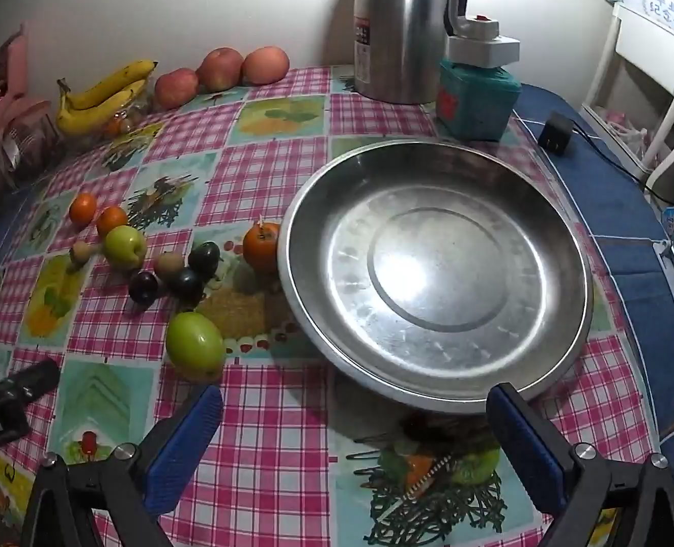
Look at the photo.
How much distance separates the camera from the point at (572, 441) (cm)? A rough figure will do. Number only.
14
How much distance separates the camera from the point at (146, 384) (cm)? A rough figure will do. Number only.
19
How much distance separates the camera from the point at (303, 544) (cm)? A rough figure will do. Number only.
12
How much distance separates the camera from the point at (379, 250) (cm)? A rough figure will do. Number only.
24
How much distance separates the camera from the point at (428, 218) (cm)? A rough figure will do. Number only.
26
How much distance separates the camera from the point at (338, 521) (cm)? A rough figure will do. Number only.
13
